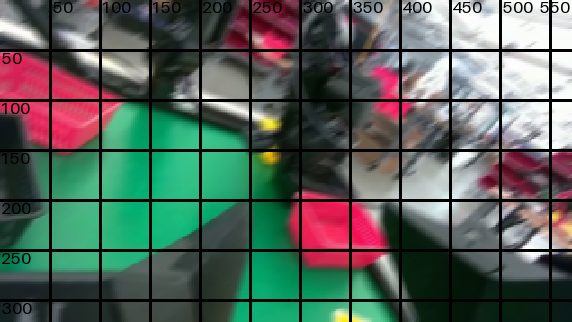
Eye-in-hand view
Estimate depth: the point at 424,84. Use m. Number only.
3.18

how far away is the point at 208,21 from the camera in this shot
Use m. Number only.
0.52

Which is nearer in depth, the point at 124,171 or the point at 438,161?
point at 124,171

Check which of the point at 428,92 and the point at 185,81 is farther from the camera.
point at 428,92

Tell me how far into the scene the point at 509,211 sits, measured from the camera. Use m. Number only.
2.37

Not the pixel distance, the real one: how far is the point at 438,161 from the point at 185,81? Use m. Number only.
4.98

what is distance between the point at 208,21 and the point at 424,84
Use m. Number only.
3.19

